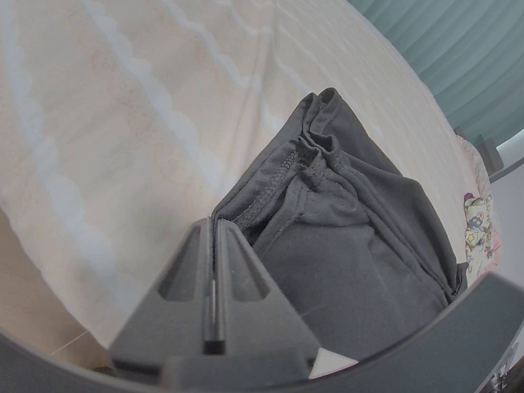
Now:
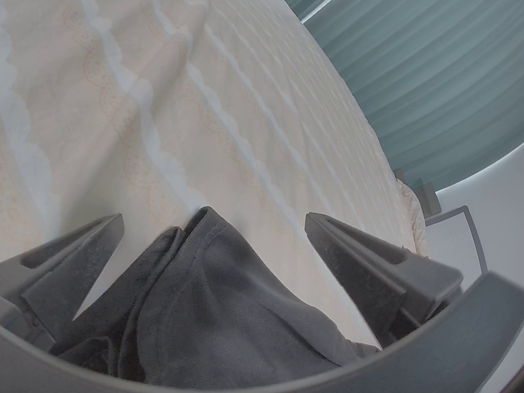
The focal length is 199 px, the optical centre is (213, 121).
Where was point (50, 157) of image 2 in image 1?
[235, 61]
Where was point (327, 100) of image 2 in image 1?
[376, 54]
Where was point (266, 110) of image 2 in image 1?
[330, 53]
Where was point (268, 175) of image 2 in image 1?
[343, 89]
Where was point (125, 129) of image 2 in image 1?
[265, 51]
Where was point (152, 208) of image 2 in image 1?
[289, 89]
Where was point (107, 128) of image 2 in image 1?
[256, 50]
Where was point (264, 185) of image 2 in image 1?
[343, 93]
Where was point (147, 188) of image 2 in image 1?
[284, 80]
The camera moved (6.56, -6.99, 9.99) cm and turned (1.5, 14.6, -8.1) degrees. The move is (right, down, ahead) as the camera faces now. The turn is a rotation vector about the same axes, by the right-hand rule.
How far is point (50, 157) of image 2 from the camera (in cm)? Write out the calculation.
Same point in image 1: (235, 61)
Lens distortion: too large to triangulate
Depth: about 8.4 cm
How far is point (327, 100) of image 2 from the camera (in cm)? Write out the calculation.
Same point in image 1: (376, 54)
Lens distortion: too large to triangulate
Depth: about 50.0 cm
